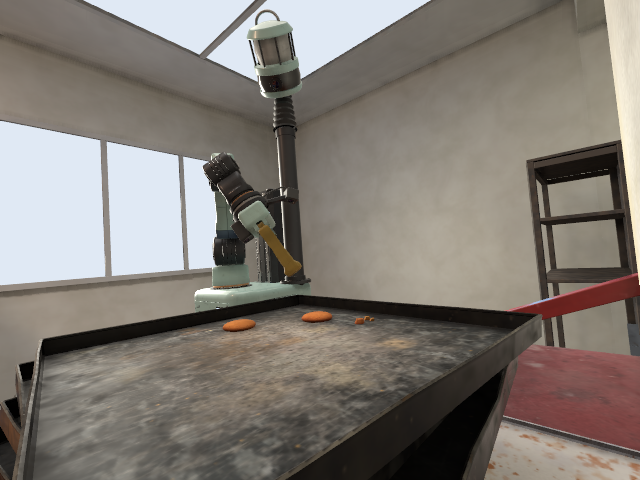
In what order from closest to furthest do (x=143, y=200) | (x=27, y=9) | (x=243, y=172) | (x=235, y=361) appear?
(x=235, y=361) < (x=27, y=9) < (x=143, y=200) < (x=243, y=172)

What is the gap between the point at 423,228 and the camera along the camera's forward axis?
9.430 feet

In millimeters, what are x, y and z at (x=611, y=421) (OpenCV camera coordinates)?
(395, 246, 416)

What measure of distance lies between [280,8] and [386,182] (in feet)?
5.64

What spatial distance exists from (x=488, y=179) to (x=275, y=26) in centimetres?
230.2

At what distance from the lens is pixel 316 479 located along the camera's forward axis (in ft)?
0.39

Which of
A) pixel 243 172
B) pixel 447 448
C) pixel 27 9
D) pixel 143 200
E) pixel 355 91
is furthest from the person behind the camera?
pixel 243 172

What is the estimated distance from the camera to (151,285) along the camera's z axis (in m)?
2.71

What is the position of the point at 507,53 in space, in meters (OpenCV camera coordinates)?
(1.475, -1.467, 2.415)

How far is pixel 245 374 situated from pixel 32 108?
9.829 feet

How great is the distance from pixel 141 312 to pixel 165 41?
7.059 feet

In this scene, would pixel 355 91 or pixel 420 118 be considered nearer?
pixel 420 118

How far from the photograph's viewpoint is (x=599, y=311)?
2.08 m

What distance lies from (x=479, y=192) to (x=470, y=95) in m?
0.83

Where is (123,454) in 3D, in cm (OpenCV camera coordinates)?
(-10.6, 11.6, 16.6)

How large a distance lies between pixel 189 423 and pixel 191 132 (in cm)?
339.3

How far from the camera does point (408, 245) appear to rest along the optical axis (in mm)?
2974

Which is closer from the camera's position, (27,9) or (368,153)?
(27,9)

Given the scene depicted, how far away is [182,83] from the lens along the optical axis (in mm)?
2857

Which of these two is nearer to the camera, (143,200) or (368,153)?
(143,200)

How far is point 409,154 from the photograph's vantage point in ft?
9.71

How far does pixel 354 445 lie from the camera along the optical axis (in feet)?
0.44

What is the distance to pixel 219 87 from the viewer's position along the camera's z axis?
2966 mm
